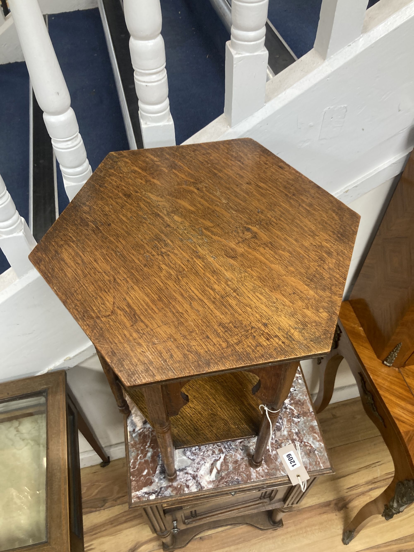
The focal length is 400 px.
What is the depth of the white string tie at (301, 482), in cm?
104.5
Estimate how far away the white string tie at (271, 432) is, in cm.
70.8
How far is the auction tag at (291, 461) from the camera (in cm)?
97.7
